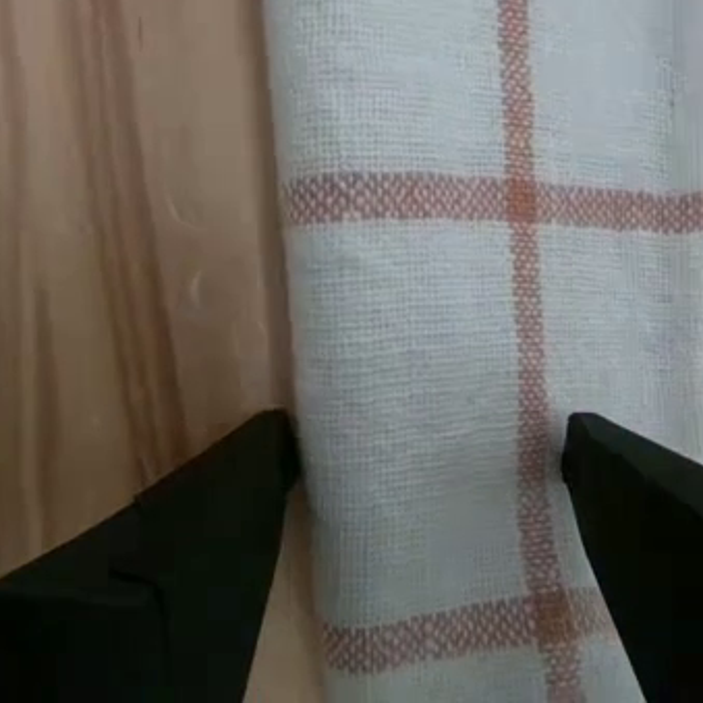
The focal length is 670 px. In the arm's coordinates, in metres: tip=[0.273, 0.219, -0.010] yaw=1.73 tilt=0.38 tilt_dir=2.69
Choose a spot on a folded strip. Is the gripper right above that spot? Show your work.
Folded strip: pixel (542, 204)
Spot straight below the gripper: (435, 446)
Gap right in the image ≈ 0.018 m
Gap up in the image ≈ 0.040 m
Image right, in the arm's axes = (cos(yaw), sin(yaw)) = (cos(1.73), sin(1.73)) = (-0.159, 0.987)
Image up, in the arm's axes = (-sin(yaw), cos(yaw)) = (-0.987, -0.159)
Move = gap right * image right + gap up * image up = 0.018 * (-0.159, 0.987) + 0.040 * (-0.987, -0.159) = (-0.042, 0.011) m
Target = tip + move = (0.273, 0.219) + (-0.042, 0.011) = (0.231, 0.230) m
Length of the move = sqrt((-0.042)^2 + 0.011^2) = 0.043 m
Lined up (within 0.02 m)? 0.043 >= 0.02, so no
